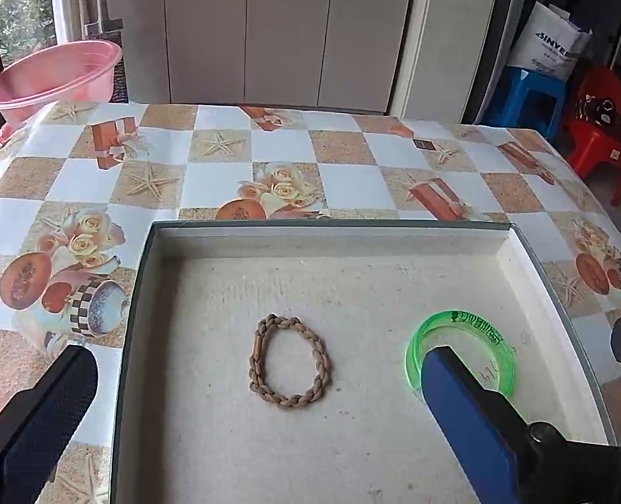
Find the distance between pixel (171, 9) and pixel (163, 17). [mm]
41 millimeters.
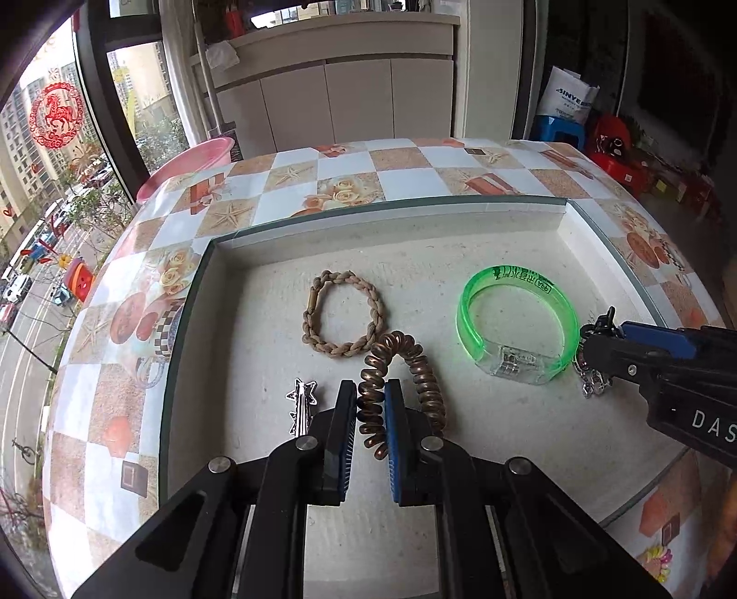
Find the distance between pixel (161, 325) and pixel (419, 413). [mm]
192 millimeters.
